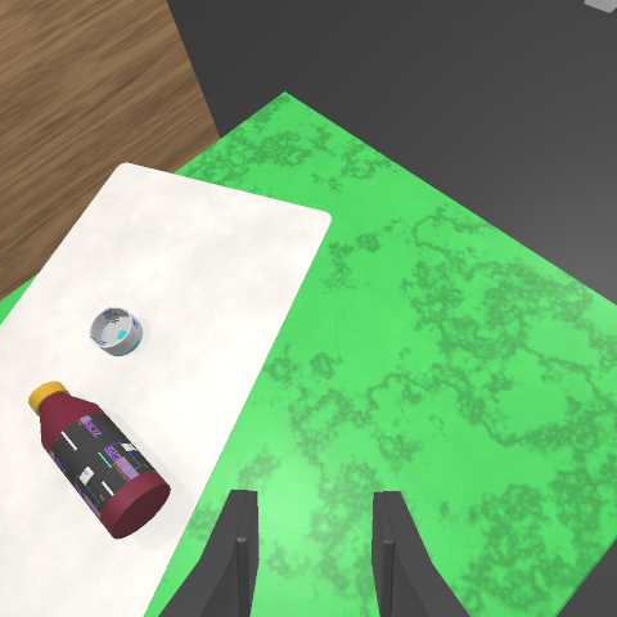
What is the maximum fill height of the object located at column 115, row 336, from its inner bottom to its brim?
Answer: about 0.018 m
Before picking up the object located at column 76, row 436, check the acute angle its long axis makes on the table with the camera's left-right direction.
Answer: about 42°
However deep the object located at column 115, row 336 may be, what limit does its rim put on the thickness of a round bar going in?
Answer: about 0.039 m
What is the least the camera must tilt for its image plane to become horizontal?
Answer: about 28°
